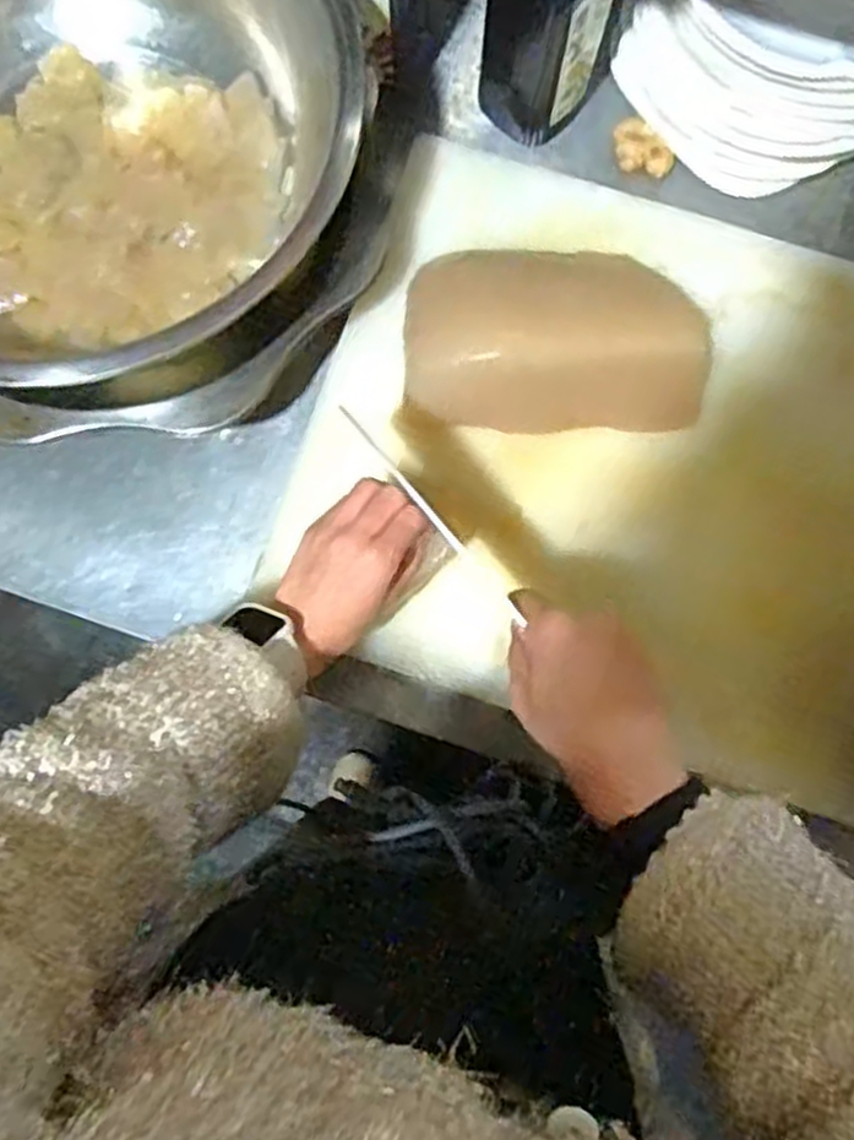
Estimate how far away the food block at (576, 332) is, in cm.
64.3
